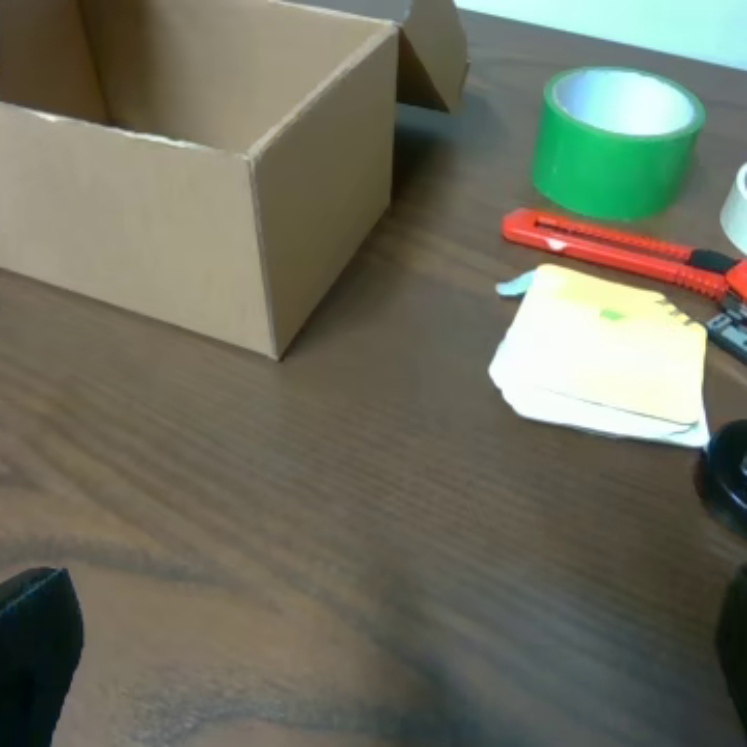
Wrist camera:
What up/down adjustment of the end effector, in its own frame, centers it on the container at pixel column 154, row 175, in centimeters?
up by 3.5 cm
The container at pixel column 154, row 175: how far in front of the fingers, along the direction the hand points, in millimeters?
~177 mm
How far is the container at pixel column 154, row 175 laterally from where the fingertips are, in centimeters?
left by 8.7 cm
